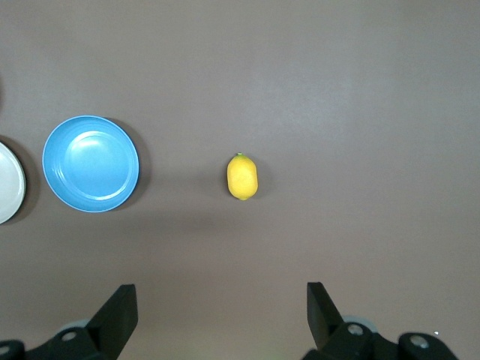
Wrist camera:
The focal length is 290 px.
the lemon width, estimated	2.2in.
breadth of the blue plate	7.7in.
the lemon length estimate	3.5in.
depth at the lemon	21.3in.
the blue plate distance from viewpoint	23.6in.
